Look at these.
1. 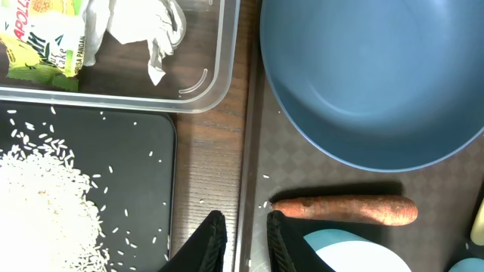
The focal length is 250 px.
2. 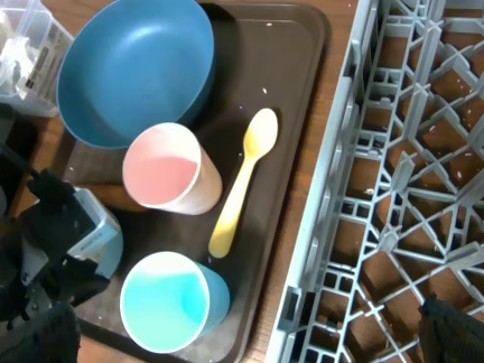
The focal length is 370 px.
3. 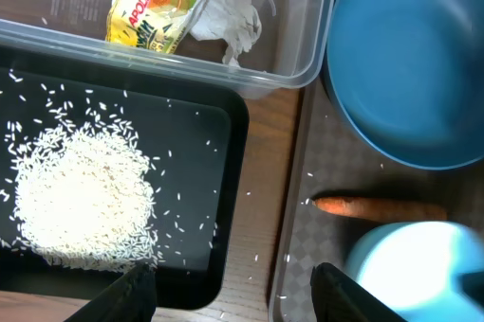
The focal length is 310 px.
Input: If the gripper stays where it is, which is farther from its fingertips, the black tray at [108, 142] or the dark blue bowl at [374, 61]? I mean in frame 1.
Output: the dark blue bowl
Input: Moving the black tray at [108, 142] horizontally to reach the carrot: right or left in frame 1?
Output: right
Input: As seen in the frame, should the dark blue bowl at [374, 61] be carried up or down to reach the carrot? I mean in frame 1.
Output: down
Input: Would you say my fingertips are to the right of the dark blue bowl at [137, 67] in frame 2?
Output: yes
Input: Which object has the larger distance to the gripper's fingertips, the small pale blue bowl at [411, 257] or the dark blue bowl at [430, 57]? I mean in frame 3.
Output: the dark blue bowl
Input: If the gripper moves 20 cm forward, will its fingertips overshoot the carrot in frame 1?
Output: yes
